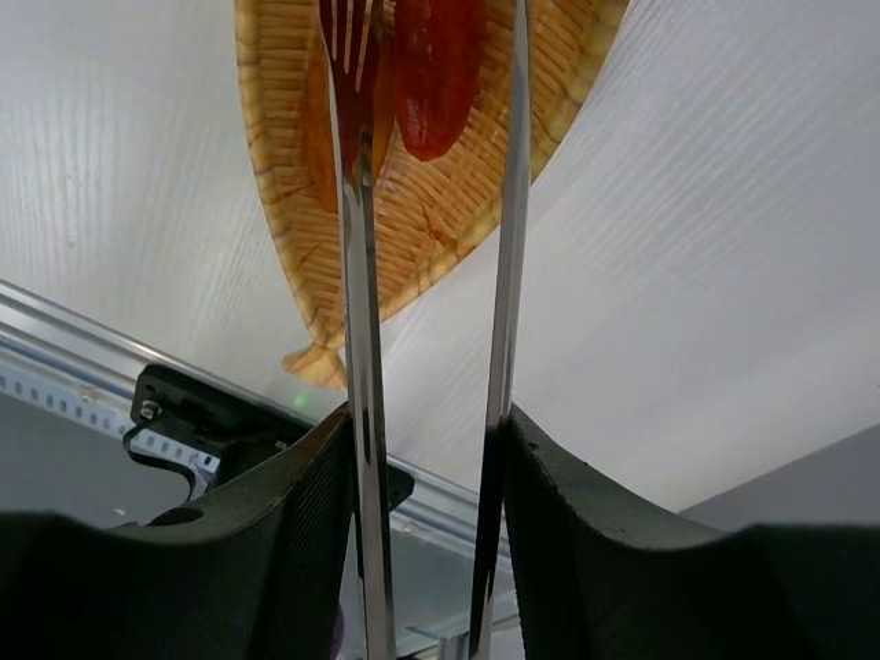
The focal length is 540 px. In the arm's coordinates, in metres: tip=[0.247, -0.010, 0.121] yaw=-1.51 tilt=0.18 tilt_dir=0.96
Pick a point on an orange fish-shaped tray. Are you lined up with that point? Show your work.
Orange fish-shaped tray: at (437, 206)
Spot straight below the gripper: (457, 245)
Error right in the picture ≈ -0.009 m
Error up in the picture ≈ 0.012 m
Picture right, in the arm's axes = (cos(yaw), sin(yaw)) = (cos(-1.51), sin(-1.51)) = (0.061, -0.998)
Picture up, in the arm's axes = (-sin(yaw), cos(yaw)) = (0.998, 0.061)
Move = error right * picture right + error up * picture up = -0.009 * (0.061, -0.998) + 0.012 * (0.998, 0.061) = (0.011, 0.010) m
New position = tip + move = (0.247, -0.010) + (0.011, 0.010) = (0.258, 0.000) m
Distance to move = sqrt(0.011^2 + 0.010^2) = 0.015 m
Lined up (within 0.02 m)? 0.015 < 0.02, so yes
